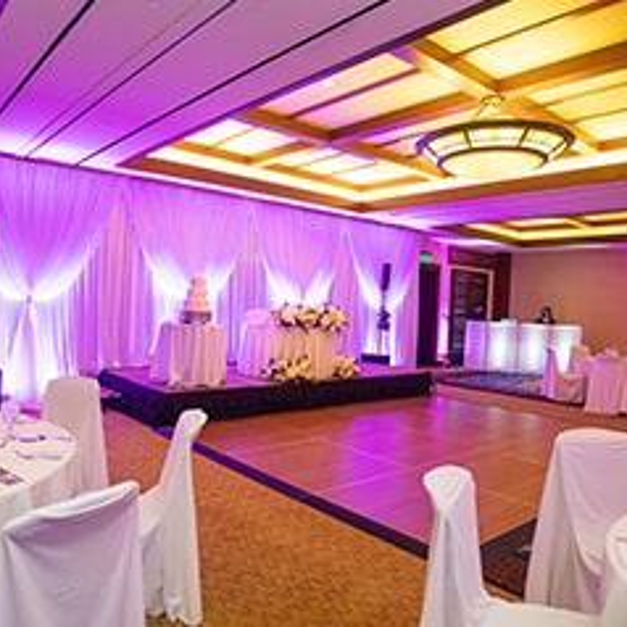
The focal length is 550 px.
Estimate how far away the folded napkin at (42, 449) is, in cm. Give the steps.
Opposite edges: (14, 447), (71, 449)
True size ≈ 25.7 cm
Size in the image = √((71 − 14)² + (449 − 447)²) = 57 px
Depth = focal length × true size ÷ size in the image = 550 × 25.7 ÷ 57 = 248.0 cm
